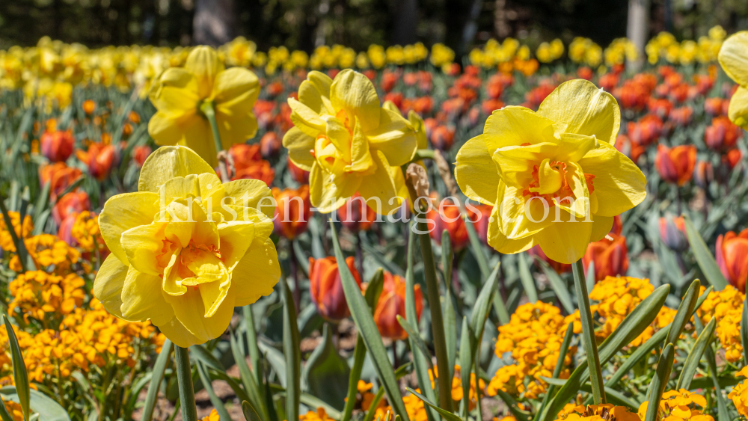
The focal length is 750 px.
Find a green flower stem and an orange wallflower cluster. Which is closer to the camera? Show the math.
Green flower stem: pixel (436, 319), depth: about 37.4 cm
Orange wallflower cluster: pixel (532, 349), depth: about 41.2 cm
Depths: 37.4 < 41.2
Closer to the camera: green flower stem
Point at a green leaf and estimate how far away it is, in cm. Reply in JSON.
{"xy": [327, 372], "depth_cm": 53.9}
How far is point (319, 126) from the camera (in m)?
0.35
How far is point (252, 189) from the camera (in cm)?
30.6
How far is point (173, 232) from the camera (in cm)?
28.9
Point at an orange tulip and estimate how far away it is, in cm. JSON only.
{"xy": [394, 306], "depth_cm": 49.6}
